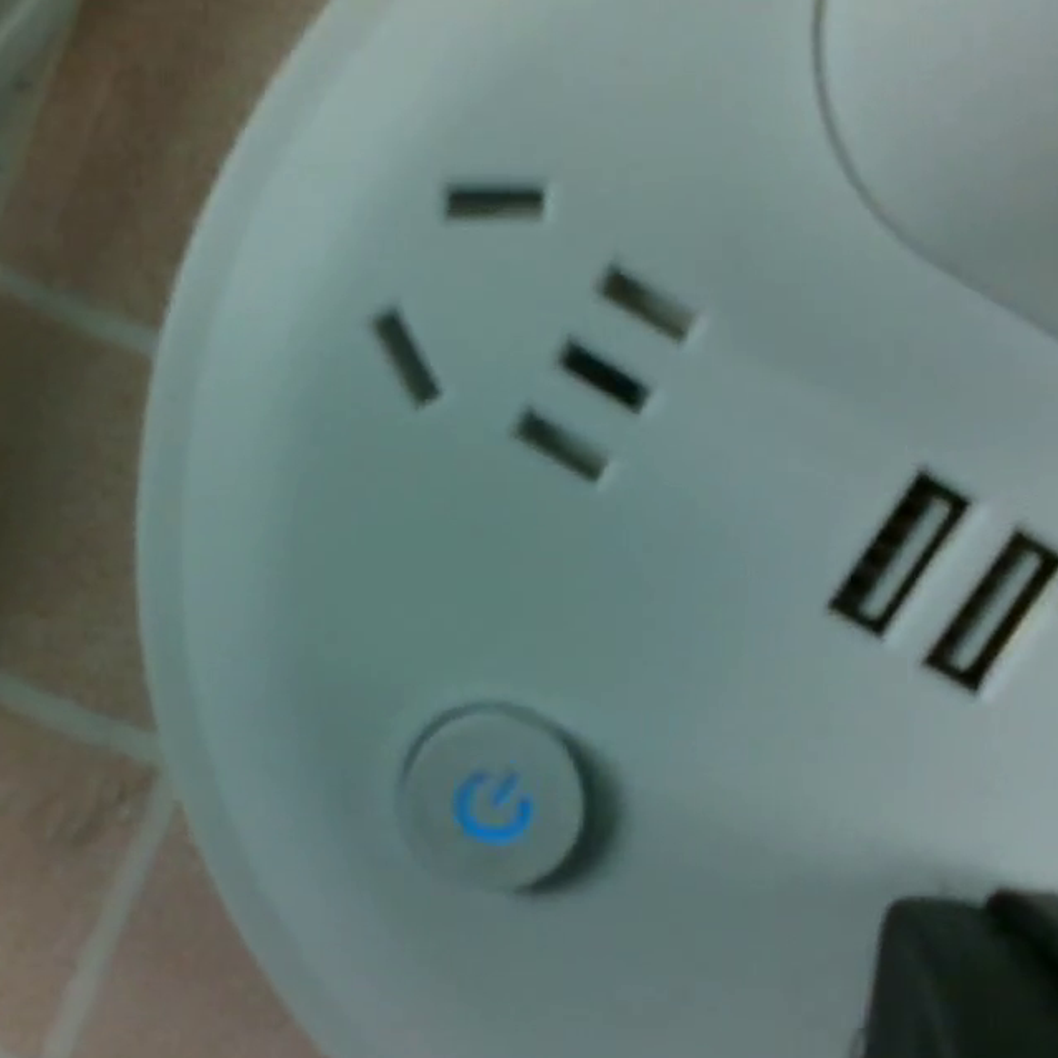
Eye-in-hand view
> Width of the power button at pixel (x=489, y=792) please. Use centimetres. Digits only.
1.5
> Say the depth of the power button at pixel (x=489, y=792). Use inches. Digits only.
4.9
